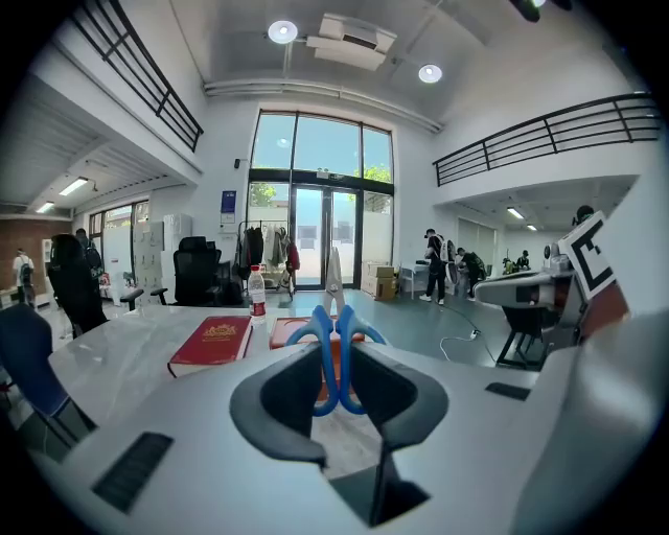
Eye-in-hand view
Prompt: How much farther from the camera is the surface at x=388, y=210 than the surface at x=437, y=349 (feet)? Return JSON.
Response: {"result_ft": 8.1}

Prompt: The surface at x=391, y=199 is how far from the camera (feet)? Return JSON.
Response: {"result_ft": 12.7}

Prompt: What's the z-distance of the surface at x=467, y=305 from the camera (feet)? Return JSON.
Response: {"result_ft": 8.5}

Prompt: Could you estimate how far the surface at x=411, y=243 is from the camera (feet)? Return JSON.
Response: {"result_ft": 12.2}

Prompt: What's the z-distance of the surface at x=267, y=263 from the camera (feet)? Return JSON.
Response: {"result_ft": 9.1}

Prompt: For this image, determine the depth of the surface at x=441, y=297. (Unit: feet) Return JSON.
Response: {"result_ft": 9.3}

